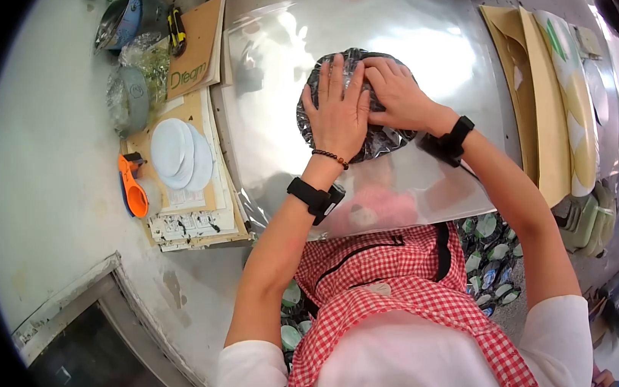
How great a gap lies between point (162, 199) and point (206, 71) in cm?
31.4

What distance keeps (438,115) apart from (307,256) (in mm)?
401

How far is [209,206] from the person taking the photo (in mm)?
446

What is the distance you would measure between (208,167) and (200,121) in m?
0.090

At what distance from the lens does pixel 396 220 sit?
46.1cm

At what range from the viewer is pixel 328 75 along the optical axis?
0.317 m

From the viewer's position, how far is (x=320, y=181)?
32.0 centimetres

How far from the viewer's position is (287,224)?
30.4cm

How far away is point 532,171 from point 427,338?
0.378 metres

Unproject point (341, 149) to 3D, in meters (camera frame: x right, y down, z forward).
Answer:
(0.044, -0.061, 0.319)

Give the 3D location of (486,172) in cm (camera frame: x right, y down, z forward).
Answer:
(21.8, -2.7, 22.9)

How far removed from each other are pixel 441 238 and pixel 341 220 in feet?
0.888

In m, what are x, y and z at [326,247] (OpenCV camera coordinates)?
(0.036, 0.117, 0.499)

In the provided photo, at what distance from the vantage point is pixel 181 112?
1.359 feet

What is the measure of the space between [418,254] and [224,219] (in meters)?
0.372

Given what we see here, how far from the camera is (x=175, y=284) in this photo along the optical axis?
1.851 ft

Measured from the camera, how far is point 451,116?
26.1 cm

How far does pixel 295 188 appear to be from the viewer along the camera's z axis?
0.323 meters
